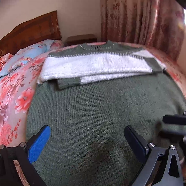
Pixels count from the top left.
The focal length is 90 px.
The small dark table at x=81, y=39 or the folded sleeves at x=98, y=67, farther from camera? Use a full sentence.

Between the folded sleeves at x=98, y=67 and the small dark table at x=81, y=39, the one that lies farther from the camera is the small dark table.

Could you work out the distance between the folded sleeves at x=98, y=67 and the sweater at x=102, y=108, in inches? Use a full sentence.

Measured point to point, the folded sleeves at x=98, y=67 and the sweater at x=102, y=108 are 4.0 in apart.

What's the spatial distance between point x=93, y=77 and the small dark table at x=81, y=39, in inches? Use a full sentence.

distance from point x=93, y=77 to the small dark table at x=81, y=39 is roughly 49.9 in

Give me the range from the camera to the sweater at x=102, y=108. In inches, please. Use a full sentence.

The camera is separated from the sweater at x=102, y=108 by 6.0 in.

